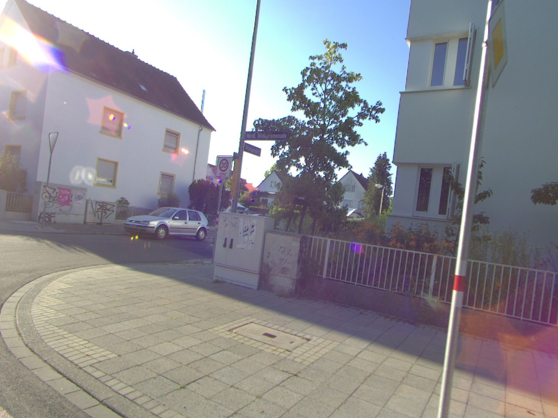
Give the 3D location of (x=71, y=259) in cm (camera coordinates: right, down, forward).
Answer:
(-502, 118, 895)

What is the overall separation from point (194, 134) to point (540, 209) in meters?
24.0

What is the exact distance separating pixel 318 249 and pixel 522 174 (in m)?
4.55

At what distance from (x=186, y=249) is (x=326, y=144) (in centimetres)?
798

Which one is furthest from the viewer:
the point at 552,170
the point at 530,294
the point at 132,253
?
the point at 132,253

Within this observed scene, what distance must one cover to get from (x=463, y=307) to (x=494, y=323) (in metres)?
0.46

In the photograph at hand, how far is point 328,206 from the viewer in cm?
862

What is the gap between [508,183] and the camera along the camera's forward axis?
25.1 ft

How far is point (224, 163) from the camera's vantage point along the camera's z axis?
1096 centimetres

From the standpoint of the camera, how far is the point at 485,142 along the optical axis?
94.8 inches

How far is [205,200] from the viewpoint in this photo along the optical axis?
2472cm

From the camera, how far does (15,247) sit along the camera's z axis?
9.33 metres

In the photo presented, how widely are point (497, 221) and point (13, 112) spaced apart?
2445 centimetres

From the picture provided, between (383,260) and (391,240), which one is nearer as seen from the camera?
(383,260)

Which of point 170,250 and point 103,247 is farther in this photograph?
point 170,250

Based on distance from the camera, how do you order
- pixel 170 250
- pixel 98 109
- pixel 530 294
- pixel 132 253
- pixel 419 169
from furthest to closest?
pixel 98 109 → pixel 170 250 → pixel 132 253 → pixel 419 169 → pixel 530 294

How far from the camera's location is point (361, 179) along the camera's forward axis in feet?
241

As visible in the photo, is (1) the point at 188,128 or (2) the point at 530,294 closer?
(2) the point at 530,294

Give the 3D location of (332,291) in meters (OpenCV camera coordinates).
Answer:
(0.98, 1.46, 6.67)

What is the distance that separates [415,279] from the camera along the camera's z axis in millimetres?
6260

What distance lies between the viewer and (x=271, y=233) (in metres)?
7.13

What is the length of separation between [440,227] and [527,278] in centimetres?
241

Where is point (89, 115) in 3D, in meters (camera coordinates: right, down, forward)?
(-10.59, -5.02, 20.95)
